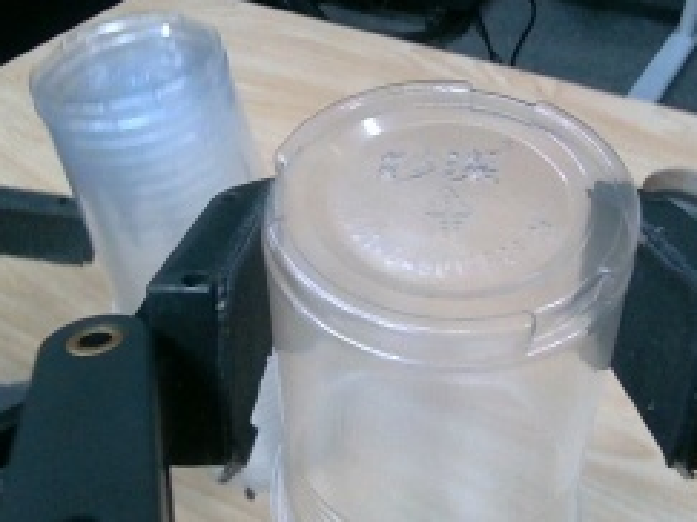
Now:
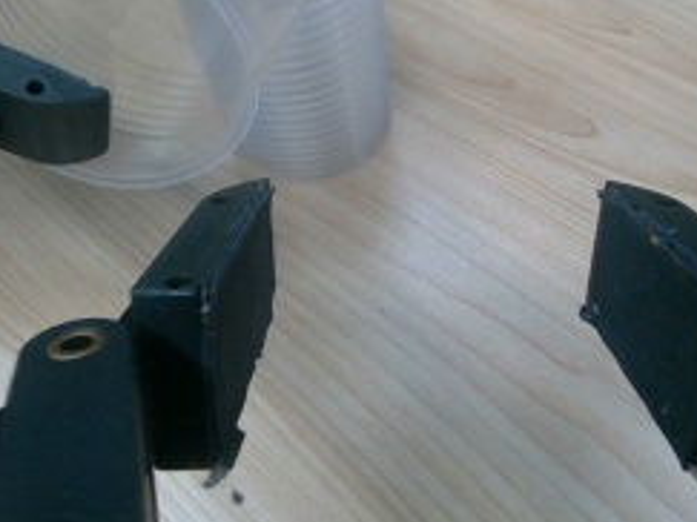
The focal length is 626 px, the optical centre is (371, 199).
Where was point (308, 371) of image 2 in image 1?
out of view
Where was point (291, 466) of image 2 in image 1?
out of view
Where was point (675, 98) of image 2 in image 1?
hidden
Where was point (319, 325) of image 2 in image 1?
out of view
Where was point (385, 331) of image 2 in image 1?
out of view
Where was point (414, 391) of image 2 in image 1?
out of view
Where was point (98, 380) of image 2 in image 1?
on the gripper
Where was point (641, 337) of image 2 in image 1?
on the gripper
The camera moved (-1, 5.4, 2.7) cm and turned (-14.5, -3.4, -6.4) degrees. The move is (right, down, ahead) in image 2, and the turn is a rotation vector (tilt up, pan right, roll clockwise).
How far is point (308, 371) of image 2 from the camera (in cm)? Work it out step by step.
Same point in image 1: out of view, so can't triangulate
Depth: about 21.2 cm
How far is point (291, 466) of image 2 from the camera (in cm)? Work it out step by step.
Same point in image 1: out of view, so can't triangulate
Depth: about 19.6 cm
